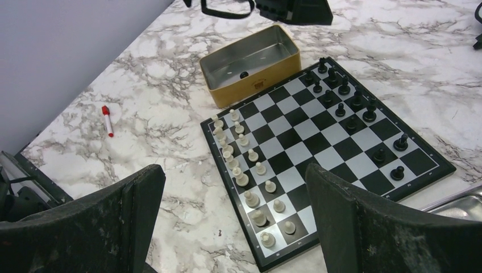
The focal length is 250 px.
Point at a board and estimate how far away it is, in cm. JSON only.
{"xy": [296, 133], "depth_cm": 40.3}
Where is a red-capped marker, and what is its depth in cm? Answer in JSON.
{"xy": [106, 112], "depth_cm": 59.2}
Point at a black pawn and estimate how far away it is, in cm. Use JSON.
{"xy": [397, 174], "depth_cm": 32.0}
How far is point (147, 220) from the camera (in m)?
0.123
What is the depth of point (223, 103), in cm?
49.3
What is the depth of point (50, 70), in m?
0.662
